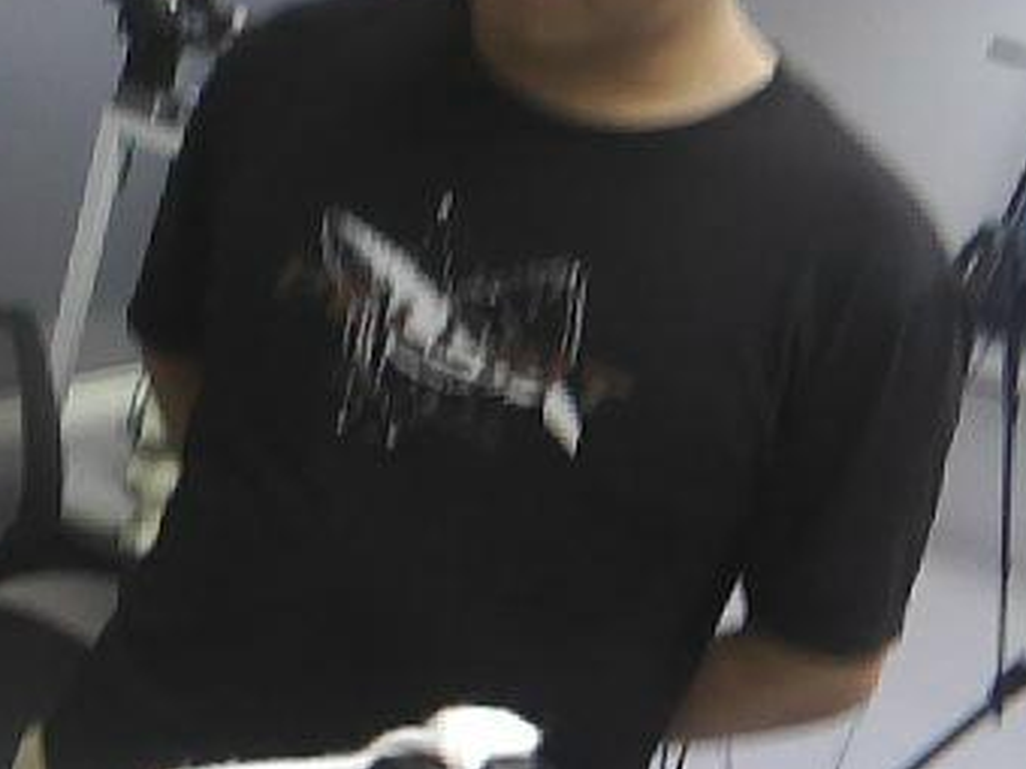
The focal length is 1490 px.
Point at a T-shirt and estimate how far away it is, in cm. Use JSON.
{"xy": [550, 375], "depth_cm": 73.0}
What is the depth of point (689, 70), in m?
0.712
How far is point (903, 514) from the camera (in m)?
0.762
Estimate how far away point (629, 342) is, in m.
0.718
